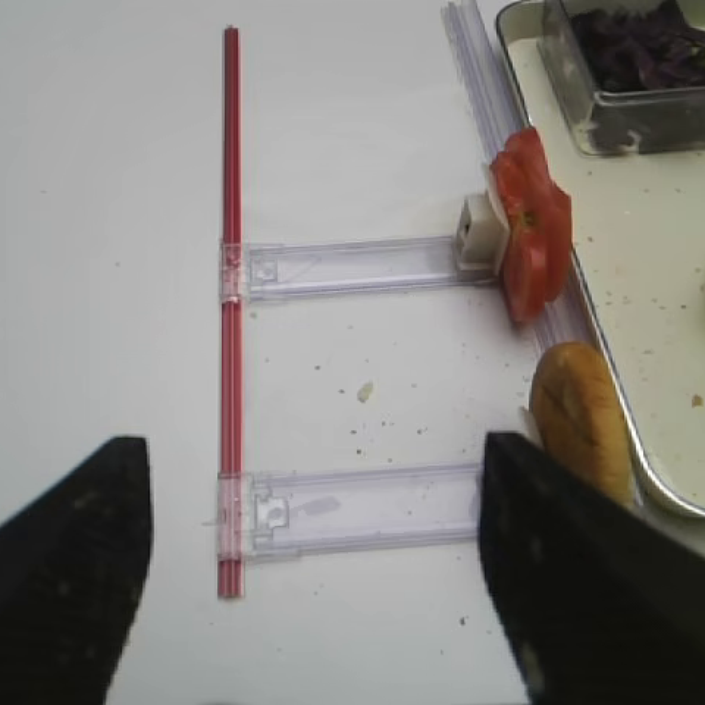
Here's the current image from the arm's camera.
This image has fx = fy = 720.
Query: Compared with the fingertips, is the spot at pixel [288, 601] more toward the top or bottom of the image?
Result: The spot at pixel [288, 601] is closer to the bottom edge than the fingertips.
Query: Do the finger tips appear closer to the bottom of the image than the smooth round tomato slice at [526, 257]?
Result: Yes.
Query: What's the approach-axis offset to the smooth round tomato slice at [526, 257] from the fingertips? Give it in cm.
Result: The smooth round tomato slice at [526, 257] is 23.2 cm ahead.
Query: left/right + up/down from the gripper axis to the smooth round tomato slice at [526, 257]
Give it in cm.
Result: To center the smooth round tomato slice at [526, 257] on the tool axis, the gripper moves 10.6 cm to the right and 3.0 cm down.
